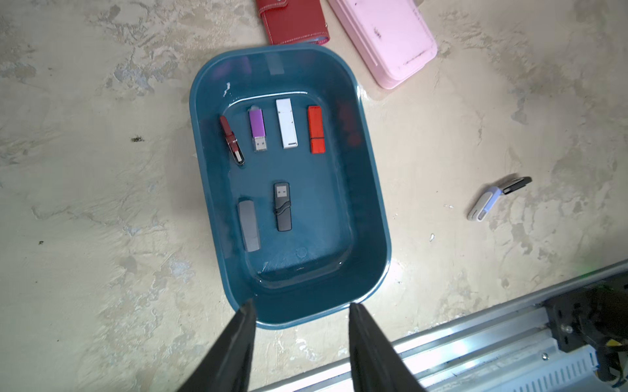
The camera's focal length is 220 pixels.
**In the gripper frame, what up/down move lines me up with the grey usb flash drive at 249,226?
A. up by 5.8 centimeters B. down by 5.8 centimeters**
B

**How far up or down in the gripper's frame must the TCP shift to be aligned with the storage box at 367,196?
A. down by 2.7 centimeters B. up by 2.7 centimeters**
A

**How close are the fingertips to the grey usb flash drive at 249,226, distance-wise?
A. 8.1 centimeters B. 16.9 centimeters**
B

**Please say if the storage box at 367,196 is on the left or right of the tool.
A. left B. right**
B

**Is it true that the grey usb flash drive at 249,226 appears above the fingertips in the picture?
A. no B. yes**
B

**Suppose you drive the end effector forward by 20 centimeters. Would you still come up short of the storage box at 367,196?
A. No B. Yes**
A

